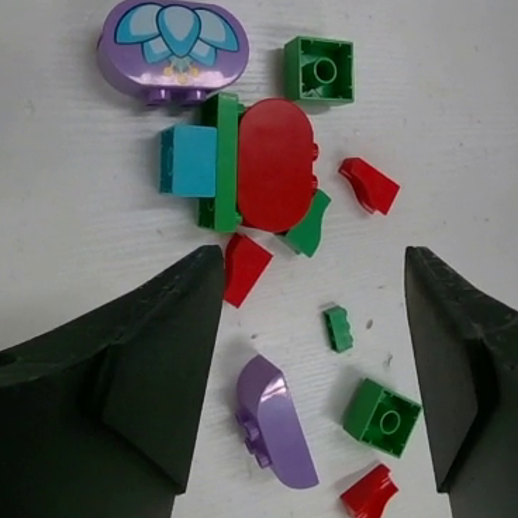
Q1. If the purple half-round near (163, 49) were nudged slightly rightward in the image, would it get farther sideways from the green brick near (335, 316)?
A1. no

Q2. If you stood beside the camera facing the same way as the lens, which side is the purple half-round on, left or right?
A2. left

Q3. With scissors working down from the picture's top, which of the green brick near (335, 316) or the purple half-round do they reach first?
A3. the purple half-round

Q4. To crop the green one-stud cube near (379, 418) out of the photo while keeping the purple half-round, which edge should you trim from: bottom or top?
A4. bottom

